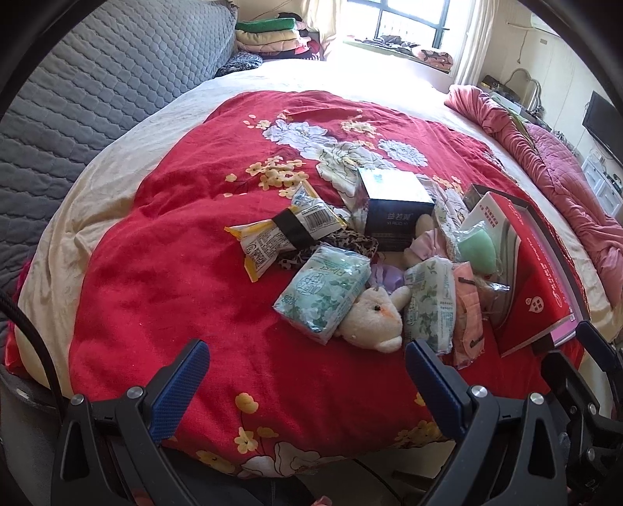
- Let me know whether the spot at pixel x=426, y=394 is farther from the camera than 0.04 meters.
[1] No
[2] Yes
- [2] Yes
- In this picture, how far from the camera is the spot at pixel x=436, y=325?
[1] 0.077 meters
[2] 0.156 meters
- [2] 0.156 meters
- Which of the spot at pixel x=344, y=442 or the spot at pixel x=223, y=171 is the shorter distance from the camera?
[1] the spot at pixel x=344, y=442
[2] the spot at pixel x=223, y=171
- [1] the spot at pixel x=344, y=442
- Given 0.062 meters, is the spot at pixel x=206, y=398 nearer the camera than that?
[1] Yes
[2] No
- [2] No
